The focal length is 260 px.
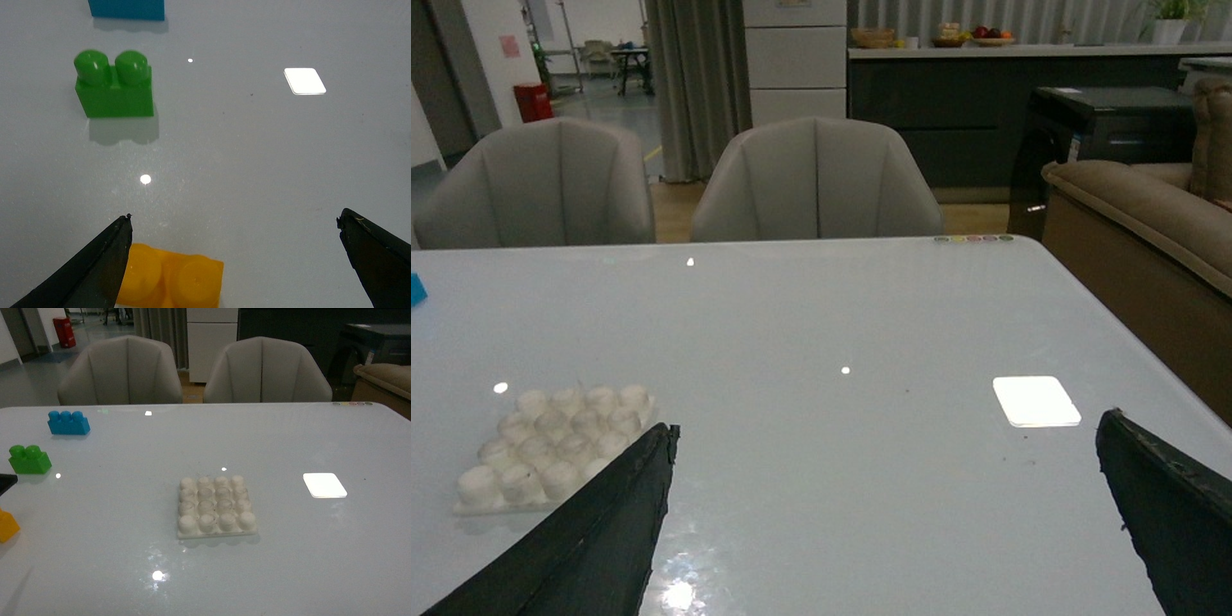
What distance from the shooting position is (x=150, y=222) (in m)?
0.200

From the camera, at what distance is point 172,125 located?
256 mm

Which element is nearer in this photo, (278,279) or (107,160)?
(278,279)

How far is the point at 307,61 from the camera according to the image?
13.61 inches

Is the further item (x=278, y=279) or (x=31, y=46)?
(x=31, y=46)

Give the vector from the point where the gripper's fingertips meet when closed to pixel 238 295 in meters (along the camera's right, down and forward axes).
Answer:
(0.014, 0.074, 0.076)

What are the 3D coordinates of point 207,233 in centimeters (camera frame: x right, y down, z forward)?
(0.2, 5.9, 20.0)

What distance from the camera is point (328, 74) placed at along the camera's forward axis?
335mm

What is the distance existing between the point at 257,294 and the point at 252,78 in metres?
0.234

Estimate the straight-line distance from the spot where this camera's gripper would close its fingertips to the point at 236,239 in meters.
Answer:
0.108

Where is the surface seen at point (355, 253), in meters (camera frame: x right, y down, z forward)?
(0.054, 0.034, 0.091)

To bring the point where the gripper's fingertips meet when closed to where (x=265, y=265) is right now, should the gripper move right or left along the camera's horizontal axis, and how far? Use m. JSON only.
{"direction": "right", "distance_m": 0.037}

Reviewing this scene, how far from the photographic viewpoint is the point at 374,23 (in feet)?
1.415

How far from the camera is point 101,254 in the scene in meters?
0.077

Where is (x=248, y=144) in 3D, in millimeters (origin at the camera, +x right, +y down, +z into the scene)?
(43, -14, 254)

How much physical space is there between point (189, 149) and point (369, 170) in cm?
17.9

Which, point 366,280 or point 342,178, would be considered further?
point 342,178

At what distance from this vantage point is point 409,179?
0.826 feet

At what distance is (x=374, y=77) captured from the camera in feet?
1.122

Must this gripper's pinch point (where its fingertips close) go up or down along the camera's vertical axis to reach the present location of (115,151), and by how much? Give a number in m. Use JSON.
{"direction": "up", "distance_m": 0.027}

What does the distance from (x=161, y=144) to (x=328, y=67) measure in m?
0.254

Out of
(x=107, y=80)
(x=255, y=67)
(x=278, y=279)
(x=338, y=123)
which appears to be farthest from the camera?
(x=255, y=67)

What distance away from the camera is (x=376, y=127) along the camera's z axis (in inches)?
11.33

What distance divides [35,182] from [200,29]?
0.282m

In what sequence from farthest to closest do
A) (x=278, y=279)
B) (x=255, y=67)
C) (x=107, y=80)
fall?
(x=255, y=67), (x=107, y=80), (x=278, y=279)

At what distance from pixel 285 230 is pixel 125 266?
150mm

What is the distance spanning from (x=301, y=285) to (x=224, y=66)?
25.0 centimetres
